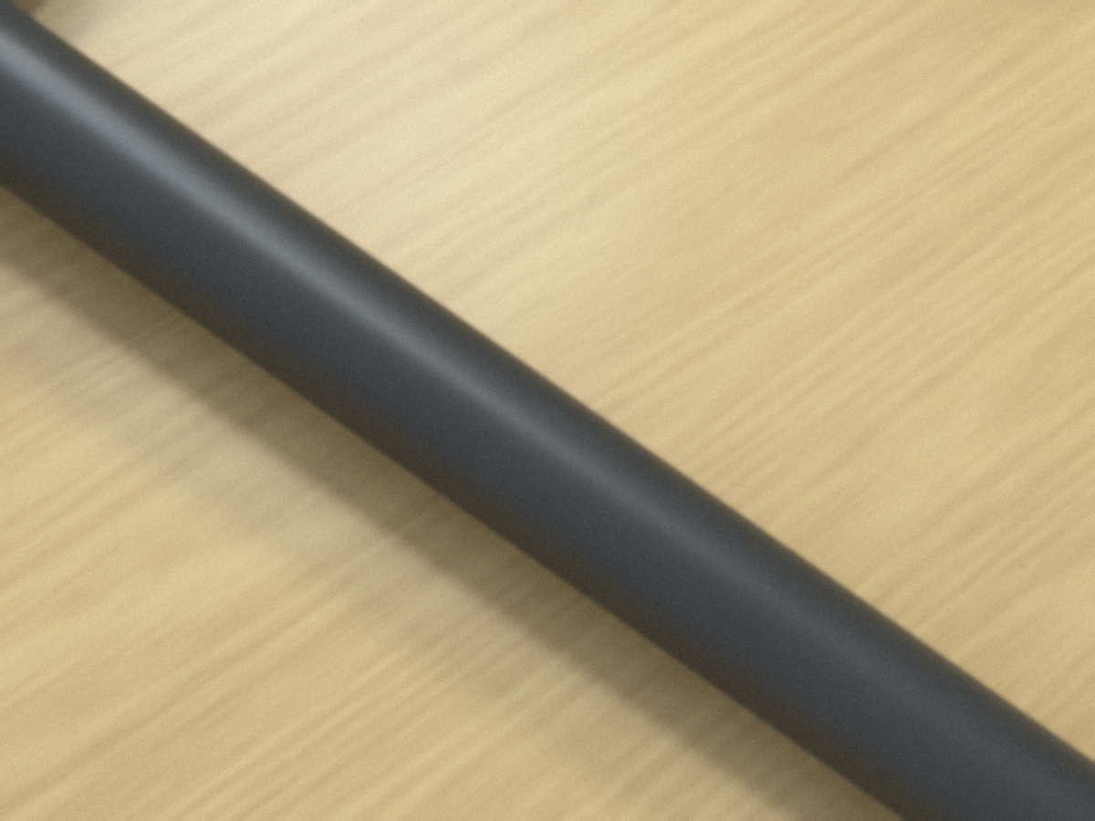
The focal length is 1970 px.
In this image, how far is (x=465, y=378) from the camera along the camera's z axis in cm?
30.0

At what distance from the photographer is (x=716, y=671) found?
302mm

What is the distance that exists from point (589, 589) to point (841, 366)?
0.07 meters

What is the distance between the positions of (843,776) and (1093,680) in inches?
2.07

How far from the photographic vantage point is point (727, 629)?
0.30 meters

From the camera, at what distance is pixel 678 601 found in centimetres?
29.8

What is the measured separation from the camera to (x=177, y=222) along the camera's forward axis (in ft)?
0.98

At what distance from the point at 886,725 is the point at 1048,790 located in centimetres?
2.6

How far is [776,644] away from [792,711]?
0.037ft

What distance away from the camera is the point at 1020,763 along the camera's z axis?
0.30 metres

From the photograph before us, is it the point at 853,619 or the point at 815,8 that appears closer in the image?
the point at 853,619

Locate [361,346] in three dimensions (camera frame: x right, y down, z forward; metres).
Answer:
(-0.028, -0.010, 0.299)

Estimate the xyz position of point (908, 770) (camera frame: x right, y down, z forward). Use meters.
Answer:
(0.055, 0.054, 0.298)

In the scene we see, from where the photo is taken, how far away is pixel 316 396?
0.30 meters

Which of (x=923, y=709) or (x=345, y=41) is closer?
(x=923, y=709)

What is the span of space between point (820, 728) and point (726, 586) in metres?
0.03

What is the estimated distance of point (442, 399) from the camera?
0.979ft

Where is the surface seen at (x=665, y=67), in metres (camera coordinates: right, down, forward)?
(0.021, -0.061, 0.349)

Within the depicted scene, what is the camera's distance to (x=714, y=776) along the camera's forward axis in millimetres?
315
